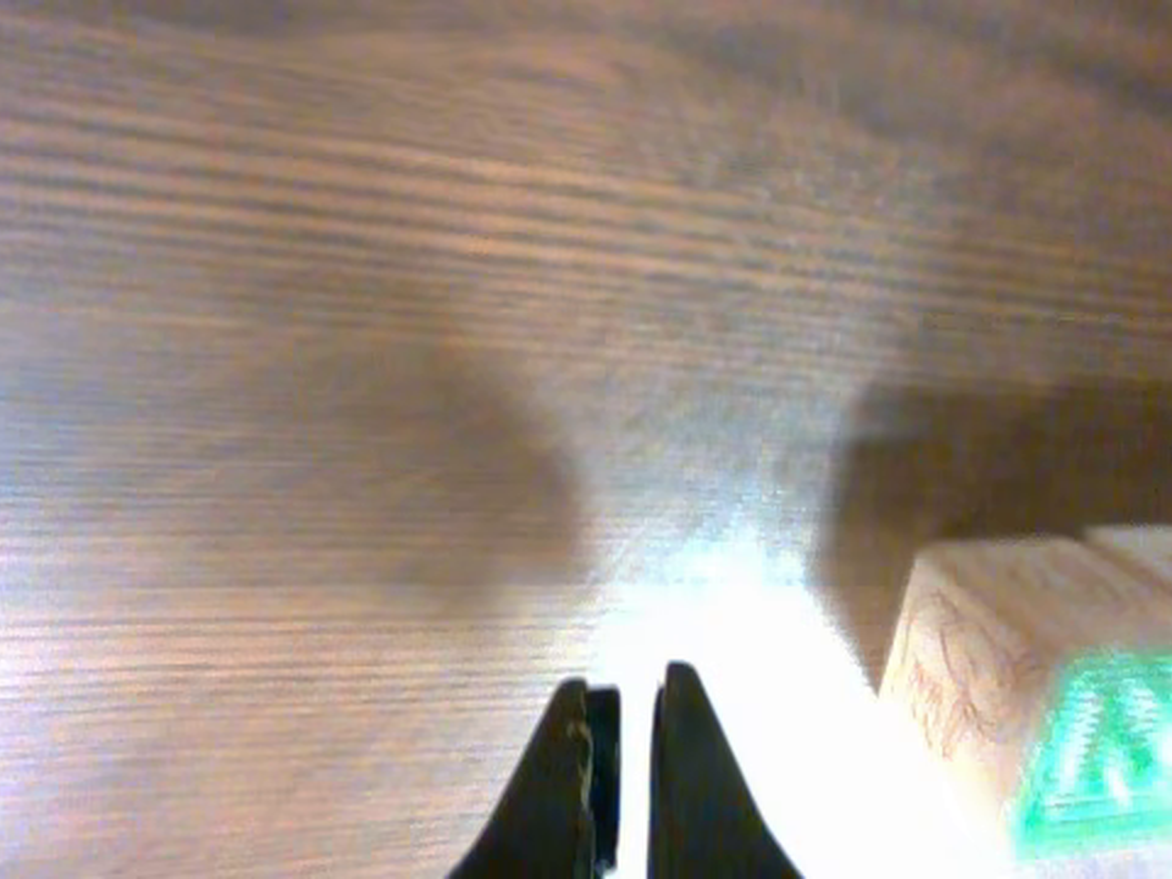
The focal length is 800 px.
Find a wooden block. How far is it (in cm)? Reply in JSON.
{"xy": [1014, 601], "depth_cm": 10.5}
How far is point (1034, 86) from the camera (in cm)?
9.9
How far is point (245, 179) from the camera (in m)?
0.081
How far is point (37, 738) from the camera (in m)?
0.096
